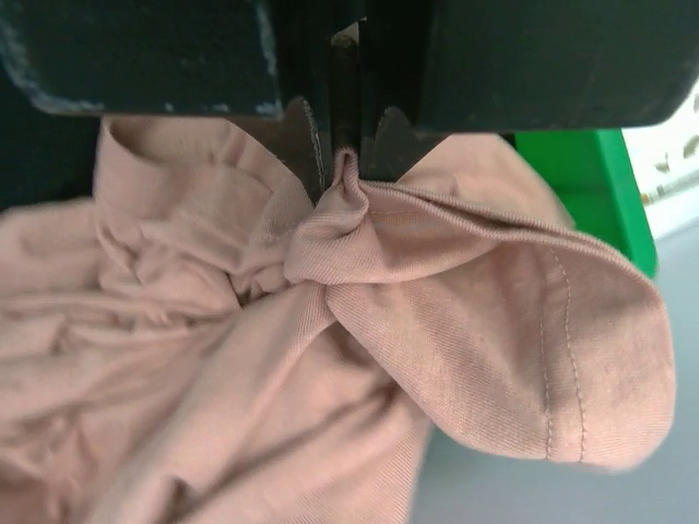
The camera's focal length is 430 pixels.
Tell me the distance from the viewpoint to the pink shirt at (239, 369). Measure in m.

0.132 m

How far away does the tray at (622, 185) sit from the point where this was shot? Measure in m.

0.160 m

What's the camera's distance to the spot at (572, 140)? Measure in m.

0.165 m

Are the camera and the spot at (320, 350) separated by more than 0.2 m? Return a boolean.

false

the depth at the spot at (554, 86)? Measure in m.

0.032 m

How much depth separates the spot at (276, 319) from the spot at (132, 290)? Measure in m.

0.022 m

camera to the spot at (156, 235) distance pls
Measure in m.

0.148 m

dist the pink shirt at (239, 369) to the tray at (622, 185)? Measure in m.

0.152 m

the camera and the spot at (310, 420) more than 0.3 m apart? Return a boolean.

false

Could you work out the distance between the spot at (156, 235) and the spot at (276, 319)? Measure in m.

0.053 m

